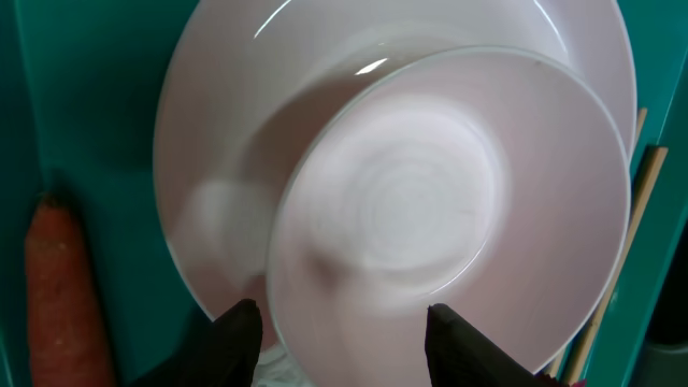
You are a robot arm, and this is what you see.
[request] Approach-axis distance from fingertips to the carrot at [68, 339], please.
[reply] Approx. 1.0 centimeters.
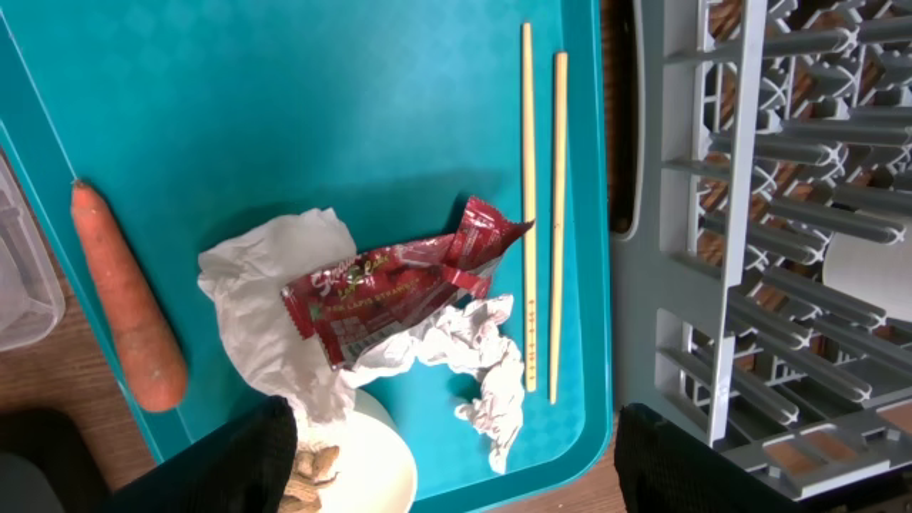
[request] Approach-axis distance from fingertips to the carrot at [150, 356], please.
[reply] Approx. 12.6 centimeters.
